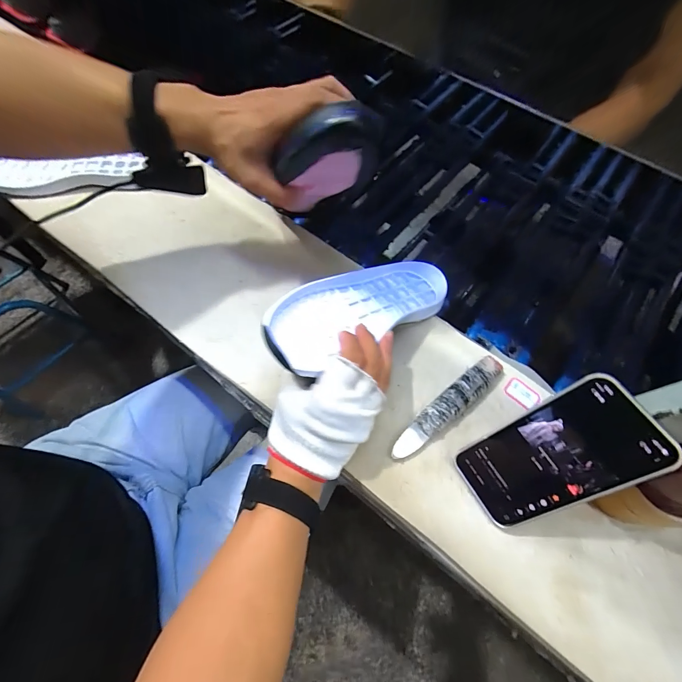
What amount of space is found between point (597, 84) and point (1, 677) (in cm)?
100.6

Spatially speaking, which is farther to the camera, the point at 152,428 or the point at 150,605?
the point at 152,428

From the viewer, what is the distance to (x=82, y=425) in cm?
47.5

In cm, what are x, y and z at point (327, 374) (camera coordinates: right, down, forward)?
(-1.2, 3.0, 29.9)

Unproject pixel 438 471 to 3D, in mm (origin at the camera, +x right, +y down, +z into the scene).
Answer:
(102, 136, 350)

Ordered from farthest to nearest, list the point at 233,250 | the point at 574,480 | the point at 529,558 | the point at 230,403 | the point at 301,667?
the point at 301,667
the point at 230,403
the point at 233,250
the point at 529,558
the point at 574,480

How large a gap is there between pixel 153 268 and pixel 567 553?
0.568 m

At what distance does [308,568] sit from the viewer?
0.920 meters

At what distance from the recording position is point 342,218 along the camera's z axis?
604 mm

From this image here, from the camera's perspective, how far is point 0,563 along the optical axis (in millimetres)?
222

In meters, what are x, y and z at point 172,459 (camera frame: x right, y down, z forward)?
(-0.244, 0.172, 0.484)

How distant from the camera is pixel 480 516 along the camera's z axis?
332 millimetres

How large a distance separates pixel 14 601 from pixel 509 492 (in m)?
0.386

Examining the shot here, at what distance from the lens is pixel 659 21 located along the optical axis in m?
0.496

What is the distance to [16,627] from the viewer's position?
0.699 ft

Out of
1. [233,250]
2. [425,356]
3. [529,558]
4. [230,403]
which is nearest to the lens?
[529,558]

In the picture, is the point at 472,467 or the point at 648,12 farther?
the point at 648,12

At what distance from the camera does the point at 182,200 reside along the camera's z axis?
46.6 centimetres

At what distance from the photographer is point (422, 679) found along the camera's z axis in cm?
82.2

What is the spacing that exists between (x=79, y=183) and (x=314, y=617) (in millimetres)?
1052

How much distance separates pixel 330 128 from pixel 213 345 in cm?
26.7

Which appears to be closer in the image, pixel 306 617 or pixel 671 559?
pixel 671 559

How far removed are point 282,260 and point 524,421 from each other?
340 mm
